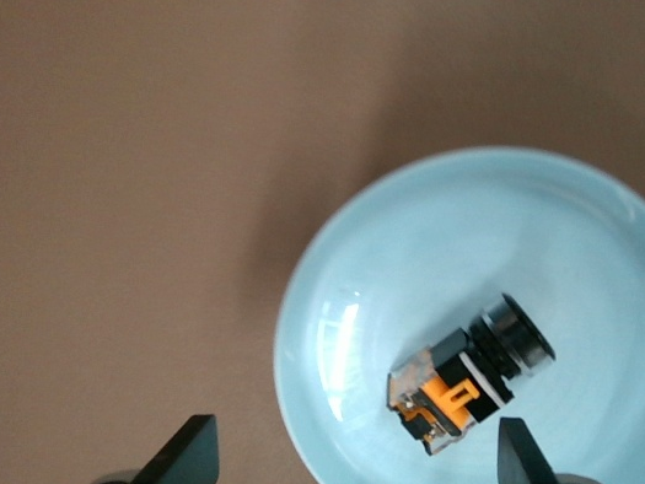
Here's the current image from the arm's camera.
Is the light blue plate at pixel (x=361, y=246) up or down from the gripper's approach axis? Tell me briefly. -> Move the gripper up.
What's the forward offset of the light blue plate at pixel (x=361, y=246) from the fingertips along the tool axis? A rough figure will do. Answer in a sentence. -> The approach depth from the fingertips to the light blue plate at pixel (x=361, y=246) is about 5cm.
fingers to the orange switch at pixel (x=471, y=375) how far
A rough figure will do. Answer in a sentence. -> The gap from the gripper tips to the orange switch at pixel (x=471, y=375) is around 5cm.
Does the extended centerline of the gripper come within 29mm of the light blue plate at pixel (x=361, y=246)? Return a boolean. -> False
